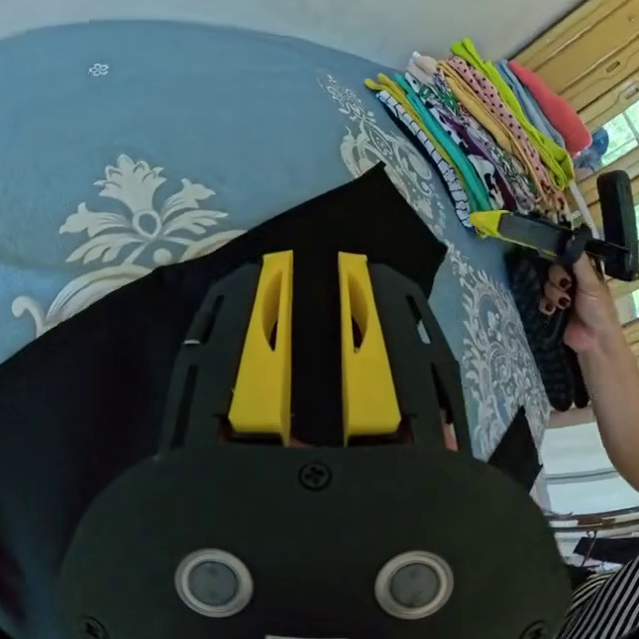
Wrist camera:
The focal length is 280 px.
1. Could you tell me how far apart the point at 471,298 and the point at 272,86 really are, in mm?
467 millimetres.
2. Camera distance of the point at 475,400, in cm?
37.2 centimetres.
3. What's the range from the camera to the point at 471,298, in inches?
17.1 inches.
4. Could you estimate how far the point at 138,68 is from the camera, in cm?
19.7 centimetres.
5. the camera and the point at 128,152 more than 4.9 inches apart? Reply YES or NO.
YES.
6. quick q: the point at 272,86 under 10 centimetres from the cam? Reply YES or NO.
NO.
